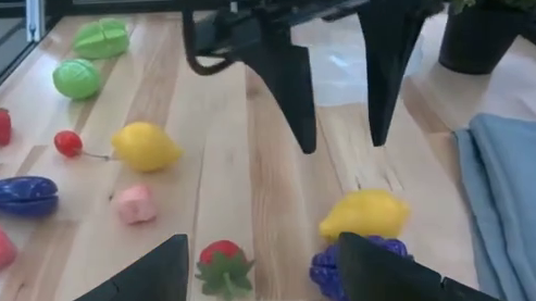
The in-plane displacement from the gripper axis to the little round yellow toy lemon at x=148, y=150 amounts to 8.2 cm to the left and 2.2 cm down.
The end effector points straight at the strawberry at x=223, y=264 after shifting 1.6 cm to the left and 6.9 cm down.
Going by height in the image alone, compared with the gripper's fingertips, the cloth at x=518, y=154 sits higher.
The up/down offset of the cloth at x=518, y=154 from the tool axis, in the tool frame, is 2.2 cm down.
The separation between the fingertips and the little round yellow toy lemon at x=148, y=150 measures 21.5 cm.
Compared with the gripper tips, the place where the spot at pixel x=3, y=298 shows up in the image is lower.
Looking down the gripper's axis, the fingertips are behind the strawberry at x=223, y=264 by 9.5 cm.
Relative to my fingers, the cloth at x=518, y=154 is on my right.
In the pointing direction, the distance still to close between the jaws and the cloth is 18.4 cm.
